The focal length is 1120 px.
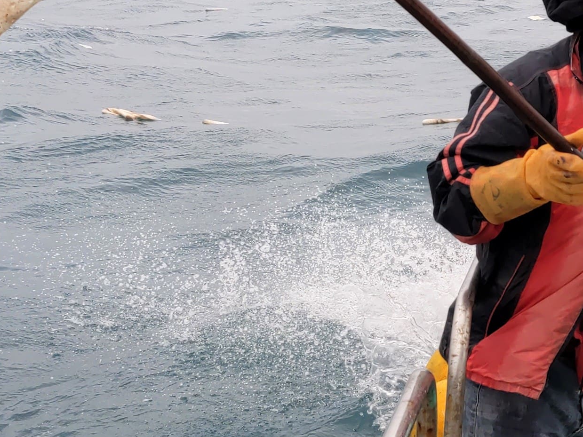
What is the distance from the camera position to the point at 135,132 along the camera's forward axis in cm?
1745

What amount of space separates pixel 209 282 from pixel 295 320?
1325 mm

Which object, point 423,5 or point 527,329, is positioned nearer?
point 423,5

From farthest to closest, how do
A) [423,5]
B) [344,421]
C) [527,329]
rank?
[344,421], [527,329], [423,5]

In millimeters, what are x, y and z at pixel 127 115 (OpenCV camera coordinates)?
(-2607, -1634, 18222)

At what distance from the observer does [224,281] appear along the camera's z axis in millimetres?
10377

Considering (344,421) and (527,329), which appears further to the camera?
(344,421)

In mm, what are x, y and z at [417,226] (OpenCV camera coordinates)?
(1332, 88, 11746)

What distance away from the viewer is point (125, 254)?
37.4 ft

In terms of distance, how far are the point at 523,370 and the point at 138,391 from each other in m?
5.98

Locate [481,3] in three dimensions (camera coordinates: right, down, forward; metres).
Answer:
(6.81, -7.67, 40.02)

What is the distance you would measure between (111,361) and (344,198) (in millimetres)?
4812

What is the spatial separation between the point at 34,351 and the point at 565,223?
6995 millimetres

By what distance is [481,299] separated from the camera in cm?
264

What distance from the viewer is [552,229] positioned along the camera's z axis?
2500mm

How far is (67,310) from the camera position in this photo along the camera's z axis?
32.2 ft

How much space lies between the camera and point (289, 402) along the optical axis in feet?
26.1

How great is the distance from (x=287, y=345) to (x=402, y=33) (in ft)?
71.8

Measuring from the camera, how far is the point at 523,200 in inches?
89.9

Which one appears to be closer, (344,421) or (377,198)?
(344,421)

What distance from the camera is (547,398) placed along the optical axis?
258cm

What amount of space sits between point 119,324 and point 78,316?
40 cm

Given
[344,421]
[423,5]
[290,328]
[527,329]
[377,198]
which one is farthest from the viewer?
[377,198]
